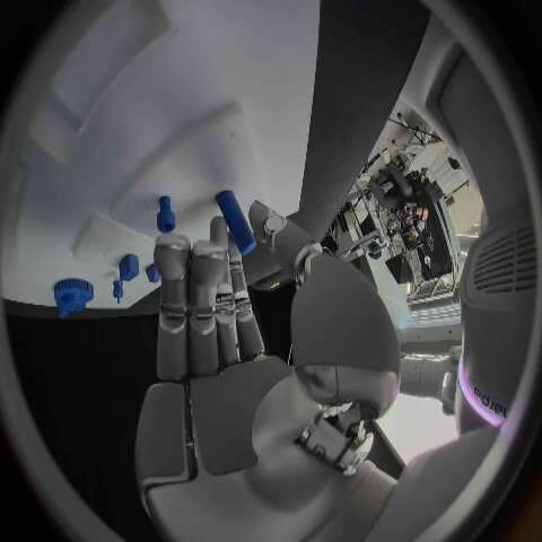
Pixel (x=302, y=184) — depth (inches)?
From where the picture was taken, pixel (x=302, y=184) is about 6.5 in away.

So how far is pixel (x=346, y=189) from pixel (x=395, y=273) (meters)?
From pixel (x=346, y=189) to pixel (x=395, y=273) it is 3.210 m.

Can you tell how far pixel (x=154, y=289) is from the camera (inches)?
From the lens, pixel (x=154, y=289) is about 9.9 in away.

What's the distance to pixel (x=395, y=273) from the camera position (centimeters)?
The depth of pixel (x=395, y=273) is 234.6 cm.

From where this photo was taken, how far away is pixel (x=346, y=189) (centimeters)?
Pixel (x=346, y=189) appears at a camera distance of 21.8 cm.

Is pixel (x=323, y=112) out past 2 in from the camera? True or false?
True

